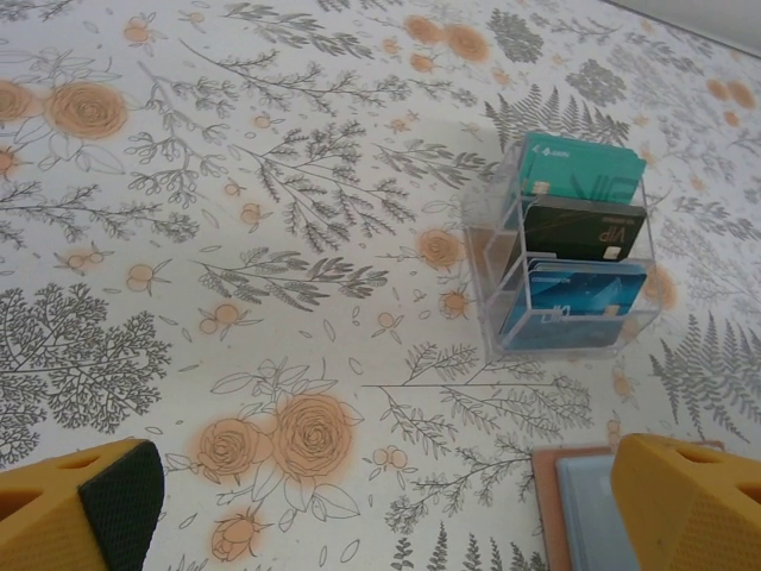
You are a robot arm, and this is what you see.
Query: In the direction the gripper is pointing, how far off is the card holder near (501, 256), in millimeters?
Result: ~193 millimeters
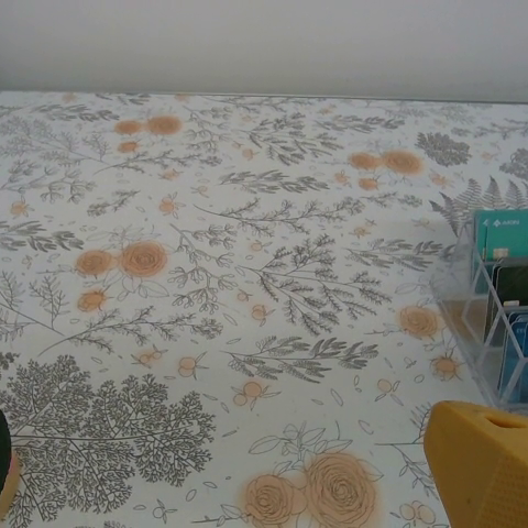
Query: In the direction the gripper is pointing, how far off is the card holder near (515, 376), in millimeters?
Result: ~143 millimeters
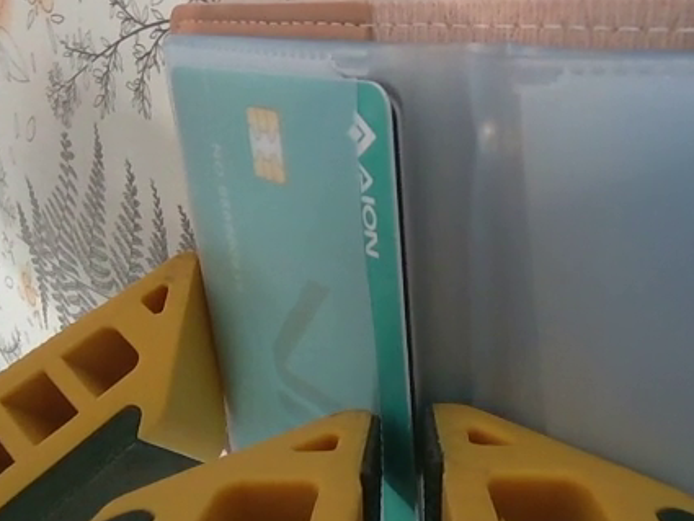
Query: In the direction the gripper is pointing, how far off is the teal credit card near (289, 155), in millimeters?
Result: ~18 millimeters
